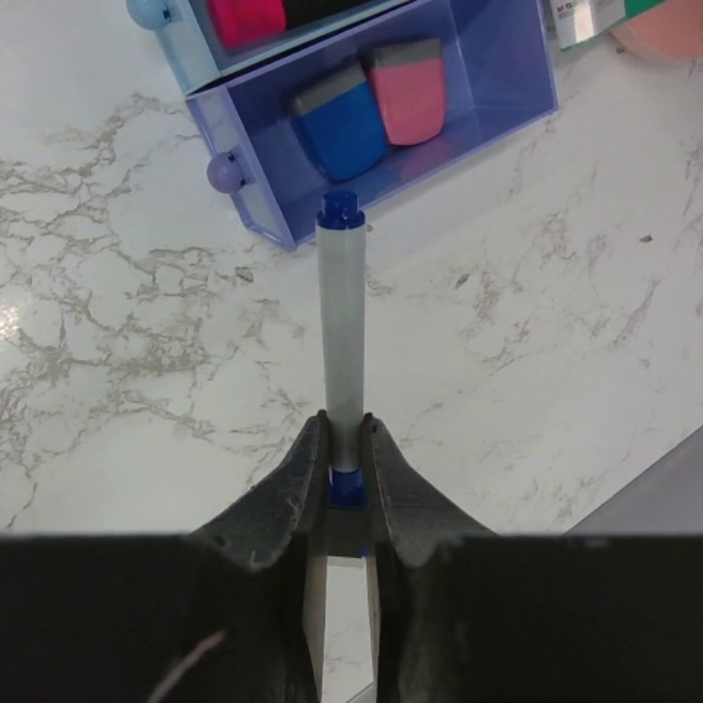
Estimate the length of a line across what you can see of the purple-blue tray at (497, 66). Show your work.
Physical size ≈ 17.9 cm
Edge pixels: (216, 184), (545, 43)
Size in pixels = sqrt((545 - 216)^2 + (184 - 43)^2) = 358 px
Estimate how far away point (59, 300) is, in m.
0.295
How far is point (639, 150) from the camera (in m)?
0.425
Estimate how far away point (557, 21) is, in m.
0.330
